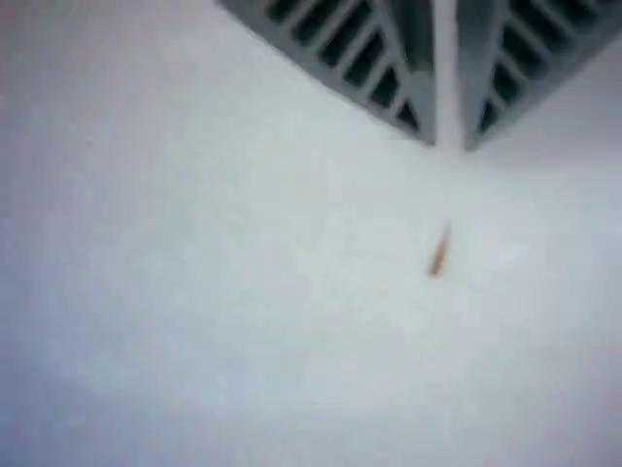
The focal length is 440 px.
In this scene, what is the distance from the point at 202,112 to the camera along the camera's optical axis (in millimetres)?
127

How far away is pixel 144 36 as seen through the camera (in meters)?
0.118

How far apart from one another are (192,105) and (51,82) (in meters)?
0.038

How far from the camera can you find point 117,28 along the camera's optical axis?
116 mm

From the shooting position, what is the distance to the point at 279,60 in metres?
0.122

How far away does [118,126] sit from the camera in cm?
12.8

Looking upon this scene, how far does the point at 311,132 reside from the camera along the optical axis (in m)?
0.131

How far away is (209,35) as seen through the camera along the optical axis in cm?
11.8

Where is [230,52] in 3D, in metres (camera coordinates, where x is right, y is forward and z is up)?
(-0.022, 0.120, 0.050)

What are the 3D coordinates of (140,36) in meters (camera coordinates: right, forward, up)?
(-0.045, 0.118, 0.053)

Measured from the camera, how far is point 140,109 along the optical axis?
126 millimetres

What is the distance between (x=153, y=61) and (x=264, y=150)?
0.126ft

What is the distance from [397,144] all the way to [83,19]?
9.2 centimetres

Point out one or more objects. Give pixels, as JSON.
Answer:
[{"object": "bolt", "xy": [438, 252]}]

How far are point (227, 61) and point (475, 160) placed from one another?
0.253 feet
